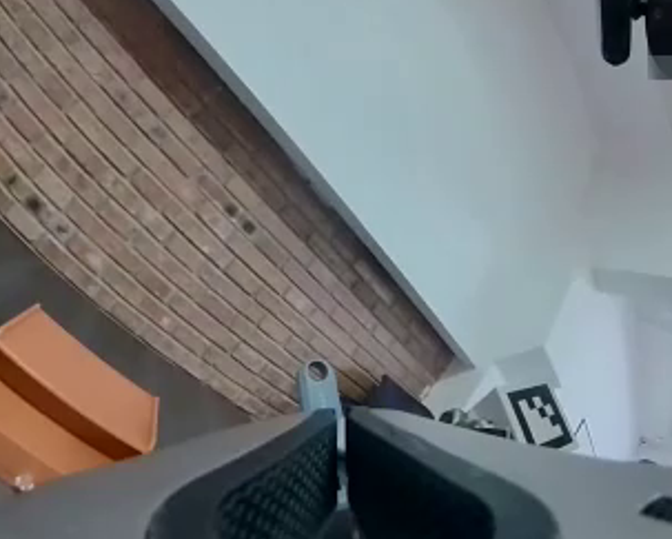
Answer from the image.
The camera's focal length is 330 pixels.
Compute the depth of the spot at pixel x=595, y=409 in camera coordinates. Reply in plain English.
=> The camera sees the spot at pixel x=595, y=409 at a depth of 1.94 m.
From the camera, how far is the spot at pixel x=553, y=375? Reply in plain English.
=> The image puts the spot at pixel x=553, y=375 at a depth of 1.32 m.
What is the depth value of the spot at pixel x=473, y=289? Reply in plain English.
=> The estimated depth of the spot at pixel x=473, y=289 from the camera is 1.24 m.
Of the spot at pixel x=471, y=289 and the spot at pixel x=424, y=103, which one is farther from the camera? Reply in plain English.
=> Between the spot at pixel x=424, y=103 and the spot at pixel x=471, y=289, the one lying at greater depth is the spot at pixel x=471, y=289.
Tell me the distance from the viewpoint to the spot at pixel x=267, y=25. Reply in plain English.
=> The depth at the spot at pixel x=267, y=25 is 0.73 m.
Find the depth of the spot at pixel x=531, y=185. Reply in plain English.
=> The estimated depth of the spot at pixel x=531, y=185 from the camera is 1.35 m.
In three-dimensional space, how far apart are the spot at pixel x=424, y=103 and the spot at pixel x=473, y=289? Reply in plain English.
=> The spot at pixel x=473, y=289 lies at a distance from the spot at pixel x=424, y=103 of about 0.71 m.
